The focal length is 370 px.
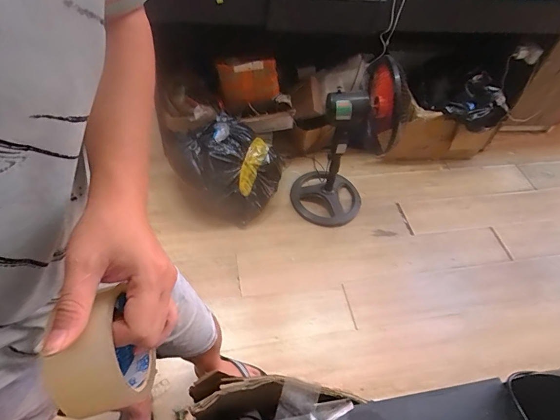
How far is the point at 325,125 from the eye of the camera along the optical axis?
1753 mm

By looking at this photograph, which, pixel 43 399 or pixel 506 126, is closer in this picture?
pixel 43 399

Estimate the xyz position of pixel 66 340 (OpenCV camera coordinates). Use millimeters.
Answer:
(-149, 91, 258)

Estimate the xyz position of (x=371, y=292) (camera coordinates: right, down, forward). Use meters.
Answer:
(0.358, 0.323, 1.452)

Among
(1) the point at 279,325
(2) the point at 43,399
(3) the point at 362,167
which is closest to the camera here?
(2) the point at 43,399

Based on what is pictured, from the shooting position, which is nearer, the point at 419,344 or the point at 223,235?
the point at 419,344

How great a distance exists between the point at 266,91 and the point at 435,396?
1.43 m

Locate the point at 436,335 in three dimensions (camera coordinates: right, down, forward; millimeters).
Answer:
(581, 466, 1371)

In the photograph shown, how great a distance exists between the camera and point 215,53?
156.7 cm

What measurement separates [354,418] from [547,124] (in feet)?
7.35

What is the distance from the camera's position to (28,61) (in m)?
0.22

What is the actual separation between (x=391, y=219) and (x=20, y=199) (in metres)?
1.56

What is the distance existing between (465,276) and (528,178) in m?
0.76

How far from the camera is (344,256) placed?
155.1 cm

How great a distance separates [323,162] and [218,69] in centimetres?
63.7

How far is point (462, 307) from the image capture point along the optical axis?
4.734 feet

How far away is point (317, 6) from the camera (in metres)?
1.58

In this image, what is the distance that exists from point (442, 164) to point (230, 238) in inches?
44.91

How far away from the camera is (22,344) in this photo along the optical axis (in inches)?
16.95

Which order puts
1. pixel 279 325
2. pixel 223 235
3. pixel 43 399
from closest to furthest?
pixel 43 399, pixel 279 325, pixel 223 235

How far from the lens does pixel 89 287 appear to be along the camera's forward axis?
0.914ft

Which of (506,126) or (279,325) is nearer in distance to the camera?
(279,325)

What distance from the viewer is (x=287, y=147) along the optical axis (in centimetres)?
197.0
